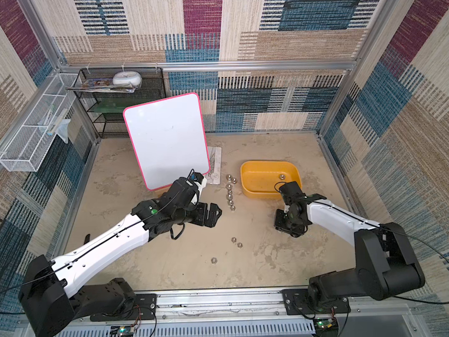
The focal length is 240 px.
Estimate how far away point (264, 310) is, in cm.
74.5
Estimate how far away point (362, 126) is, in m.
0.97
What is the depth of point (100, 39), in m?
0.88
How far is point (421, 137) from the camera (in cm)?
70.6
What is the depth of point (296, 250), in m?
0.86
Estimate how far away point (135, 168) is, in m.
0.90
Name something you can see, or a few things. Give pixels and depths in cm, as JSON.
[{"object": "white round device", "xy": [120, 79], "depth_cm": 90.6}, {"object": "black wire shelf rack", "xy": [105, 111], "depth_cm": 93.9}, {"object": "magazine on shelf", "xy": [99, 85], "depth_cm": 93.2}]
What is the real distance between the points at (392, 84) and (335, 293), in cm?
70.1
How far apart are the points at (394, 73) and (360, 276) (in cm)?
69.3
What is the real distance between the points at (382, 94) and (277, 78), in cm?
38.8
